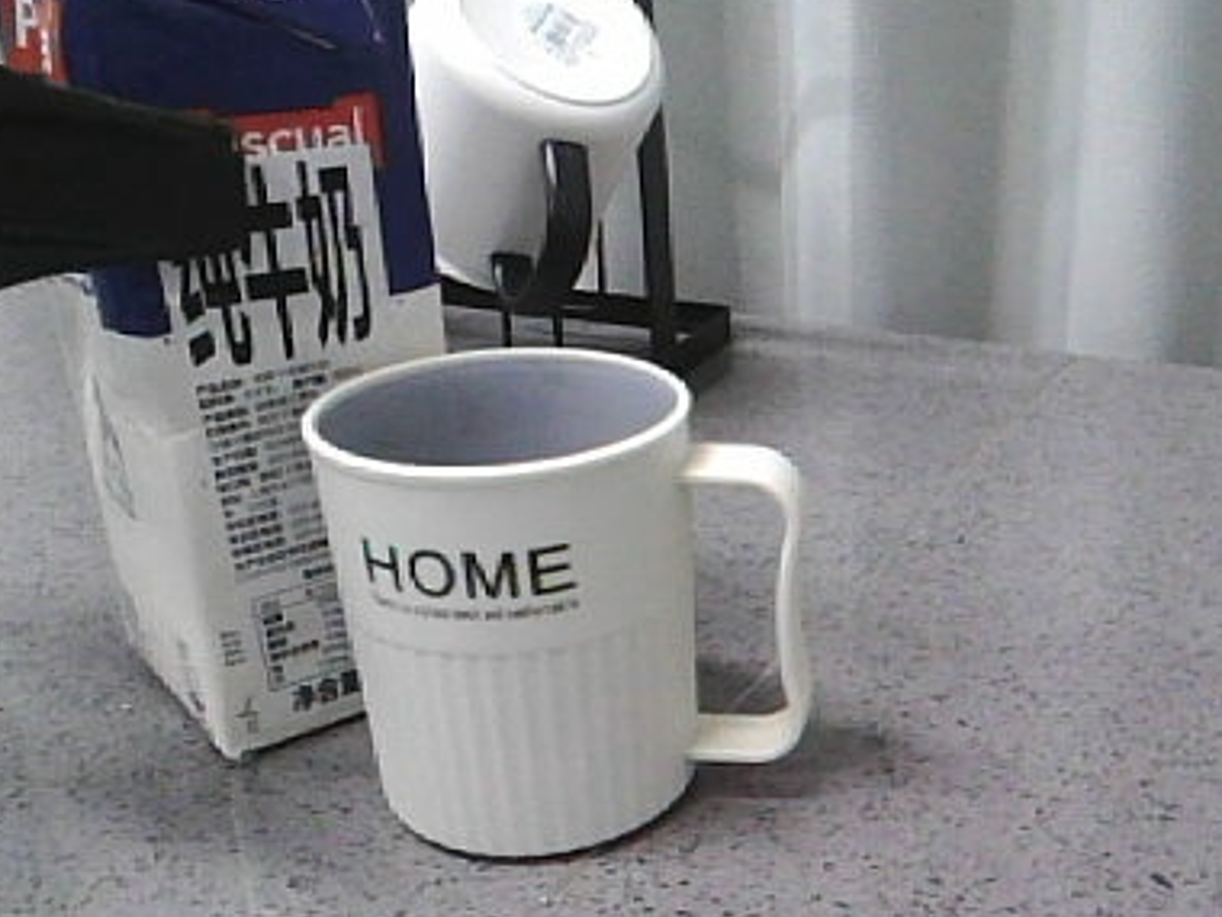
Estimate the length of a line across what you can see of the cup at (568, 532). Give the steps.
Physical size ≈ 11.7 cm
Edge pixels: (528, 348), (634, 832)
Size in the image = √((634 - 528)² + (832 - 348)²) = 495 px
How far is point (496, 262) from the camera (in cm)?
56.6
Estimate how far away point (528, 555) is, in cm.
32.2
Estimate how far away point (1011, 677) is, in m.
0.437
